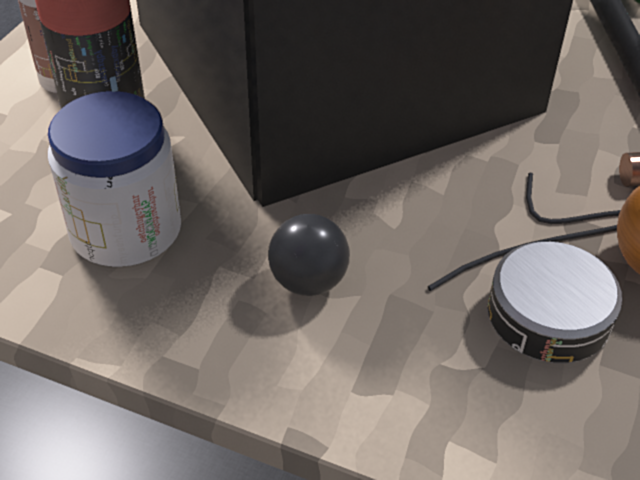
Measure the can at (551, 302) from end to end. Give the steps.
True span ≈ 8.2 cm
Edges: (491, 287), (616, 318)
Apparent span = sqrt((616 - 491)^2 + (318 - 287)^2) = 129 px
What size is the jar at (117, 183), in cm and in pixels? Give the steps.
True span ≈ 12.2 cm
Edges: (95, 93), (137, 263)
Apparent span = sqrt((137 - 95)^2 + (263 - 93)^2) = 175 px
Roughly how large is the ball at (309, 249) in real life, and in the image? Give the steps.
True span ≈ 5.5 cm
Edges: (309, 214), (309, 295)
Apparent span = 295 - 214 = 81 px
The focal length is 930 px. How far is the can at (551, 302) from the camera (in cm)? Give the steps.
Depth = focal length * true span / apparent span = 930 * 8.2 / 129 = 59.1 cm
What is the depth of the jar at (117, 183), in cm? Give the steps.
Depth = focal length * true span / apparent span = 930 * 12.2 / 175 = 64.8 cm
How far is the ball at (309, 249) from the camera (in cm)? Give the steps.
Depth = focal length * true span / apparent span = 930 * 5.5 / 81 = 63.1 cm
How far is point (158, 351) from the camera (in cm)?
62.1
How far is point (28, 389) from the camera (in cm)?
133.8
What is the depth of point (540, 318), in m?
0.60
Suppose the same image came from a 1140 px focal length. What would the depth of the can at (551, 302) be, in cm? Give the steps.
Depth = focal length * true span / apparent span = 1140 * 8.2 / 129 = 72.5 cm
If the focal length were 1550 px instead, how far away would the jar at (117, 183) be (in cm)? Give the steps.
Depth = focal length * true span / apparent span = 1550 * 12.2 / 175 = 108.1 cm
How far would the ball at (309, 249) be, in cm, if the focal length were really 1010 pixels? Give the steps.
Depth = focal length * true span / apparent span = 1010 * 5.5 / 81 = 68.6 cm
